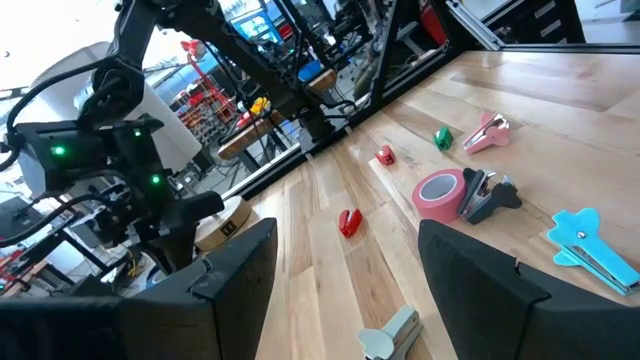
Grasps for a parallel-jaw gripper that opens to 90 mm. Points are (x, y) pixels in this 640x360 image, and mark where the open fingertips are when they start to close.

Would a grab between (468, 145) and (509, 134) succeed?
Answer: No

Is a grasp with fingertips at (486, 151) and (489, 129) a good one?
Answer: Yes

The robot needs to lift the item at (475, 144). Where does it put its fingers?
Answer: [[455, 148], [523, 126]]

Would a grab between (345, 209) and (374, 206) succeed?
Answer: No

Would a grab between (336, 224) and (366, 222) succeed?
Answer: Yes

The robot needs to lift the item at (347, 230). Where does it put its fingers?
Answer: [[335, 227], [364, 224]]

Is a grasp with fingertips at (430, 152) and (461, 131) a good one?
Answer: Yes

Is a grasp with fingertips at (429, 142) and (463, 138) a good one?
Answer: Yes

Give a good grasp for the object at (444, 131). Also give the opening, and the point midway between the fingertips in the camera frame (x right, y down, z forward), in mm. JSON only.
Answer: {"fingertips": [[431, 145], [458, 138]], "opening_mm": 41, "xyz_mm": [173, -59, 458]}

